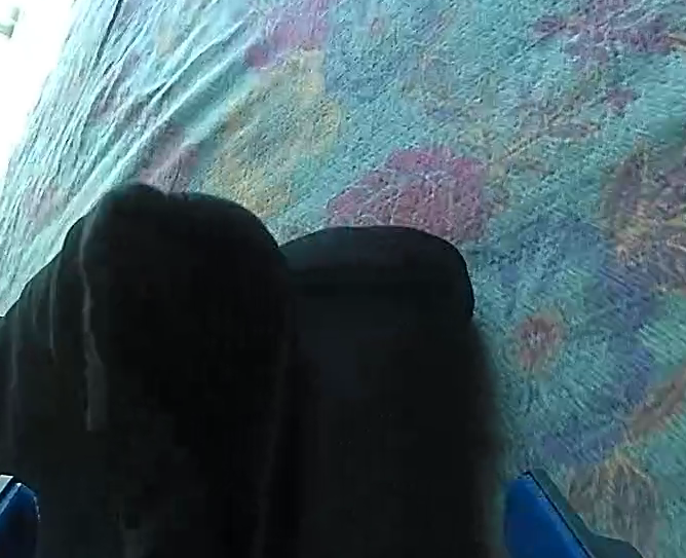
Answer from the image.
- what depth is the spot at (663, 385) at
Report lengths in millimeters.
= 108
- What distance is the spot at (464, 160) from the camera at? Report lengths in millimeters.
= 164
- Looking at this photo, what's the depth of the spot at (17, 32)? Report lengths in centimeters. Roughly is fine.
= 147
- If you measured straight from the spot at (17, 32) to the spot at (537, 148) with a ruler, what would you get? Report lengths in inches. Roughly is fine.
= 69
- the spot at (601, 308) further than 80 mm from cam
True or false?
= true
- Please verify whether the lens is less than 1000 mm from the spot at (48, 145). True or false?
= true
